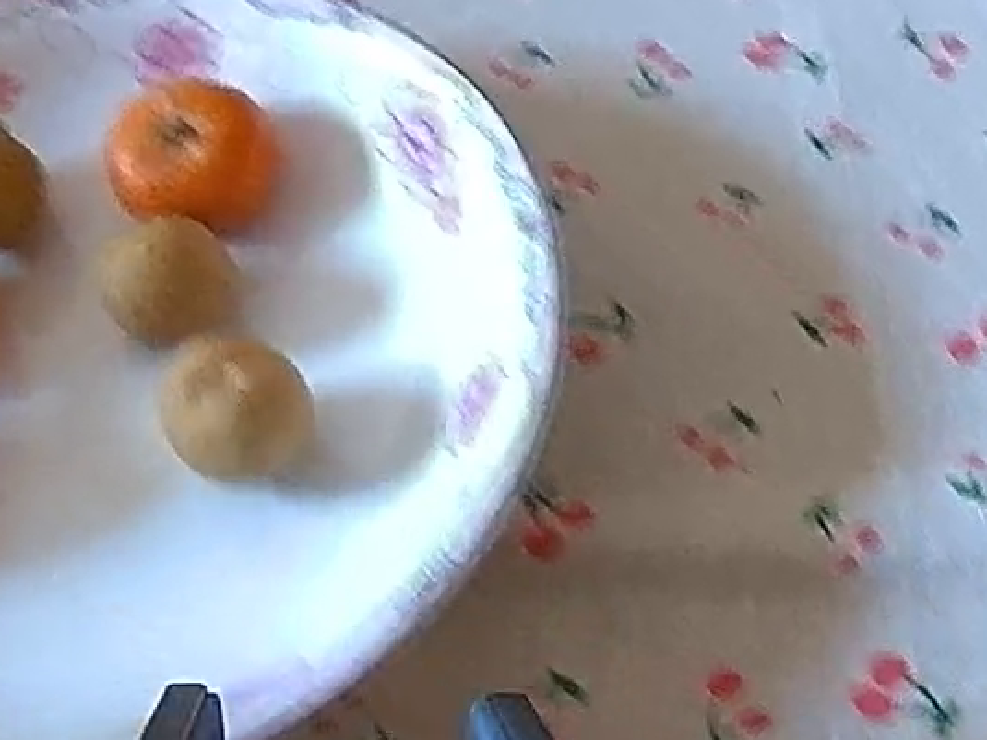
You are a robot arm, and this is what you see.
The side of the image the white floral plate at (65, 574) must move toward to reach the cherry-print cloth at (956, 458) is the right.
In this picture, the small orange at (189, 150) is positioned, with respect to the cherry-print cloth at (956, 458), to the left.
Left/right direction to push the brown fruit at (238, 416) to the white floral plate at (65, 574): left.
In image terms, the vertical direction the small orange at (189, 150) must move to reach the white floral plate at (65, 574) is down.
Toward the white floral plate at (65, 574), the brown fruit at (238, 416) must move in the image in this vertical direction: down.
